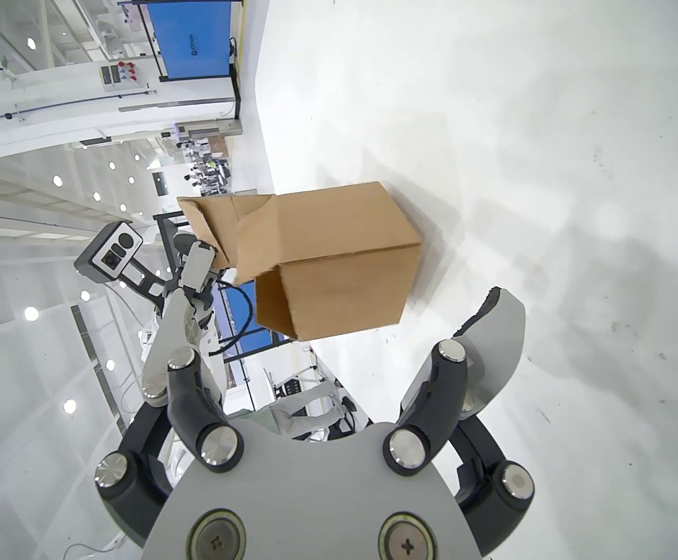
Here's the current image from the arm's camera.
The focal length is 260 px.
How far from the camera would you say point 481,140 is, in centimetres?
about 11.8 cm
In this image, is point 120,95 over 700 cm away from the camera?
no
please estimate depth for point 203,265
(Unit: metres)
about 0.250 m
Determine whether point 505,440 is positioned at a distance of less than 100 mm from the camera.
no
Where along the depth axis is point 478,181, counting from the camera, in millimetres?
about 126 mm
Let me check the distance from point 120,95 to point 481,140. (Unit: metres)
about 4.252 m
